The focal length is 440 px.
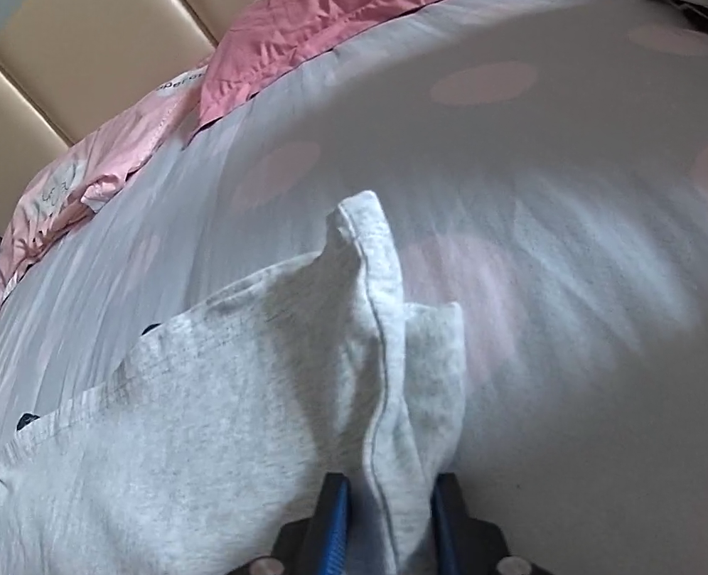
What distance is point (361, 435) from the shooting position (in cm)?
11.1

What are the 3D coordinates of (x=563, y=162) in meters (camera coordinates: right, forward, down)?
(0.087, 0.168, -0.057)

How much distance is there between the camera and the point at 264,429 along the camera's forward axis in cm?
14.4

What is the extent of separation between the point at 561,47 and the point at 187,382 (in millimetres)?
305

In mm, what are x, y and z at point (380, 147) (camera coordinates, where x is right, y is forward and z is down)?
(14, 247, -82)

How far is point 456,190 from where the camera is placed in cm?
18.7

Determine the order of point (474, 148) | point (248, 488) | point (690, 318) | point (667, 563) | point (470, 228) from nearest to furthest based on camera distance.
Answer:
1. point (667, 563)
2. point (690, 318)
3. point (248, 488)
4. point (470, 228)
5. point (474, 148)

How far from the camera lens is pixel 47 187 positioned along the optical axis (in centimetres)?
81.0

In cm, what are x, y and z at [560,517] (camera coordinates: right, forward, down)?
(5.0, 8.6, 5.4)

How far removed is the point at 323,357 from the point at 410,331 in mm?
30

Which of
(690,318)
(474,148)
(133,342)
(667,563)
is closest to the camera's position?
(667,563)

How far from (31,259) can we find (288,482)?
941mm

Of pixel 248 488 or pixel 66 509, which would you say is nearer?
pixel 248 488

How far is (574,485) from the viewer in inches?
3.53

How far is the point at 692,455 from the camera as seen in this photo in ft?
0.255

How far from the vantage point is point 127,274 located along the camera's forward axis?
1.108 ft

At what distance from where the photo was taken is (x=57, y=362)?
32.8cm

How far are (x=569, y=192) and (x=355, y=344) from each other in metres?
0.103

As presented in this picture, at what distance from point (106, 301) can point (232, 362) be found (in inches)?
9.14

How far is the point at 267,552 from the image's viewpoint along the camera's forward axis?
4.44 inches

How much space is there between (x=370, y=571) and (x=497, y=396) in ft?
0.197

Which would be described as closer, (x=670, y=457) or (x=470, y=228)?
(x=670, y=457)

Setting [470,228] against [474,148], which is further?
[474,148]
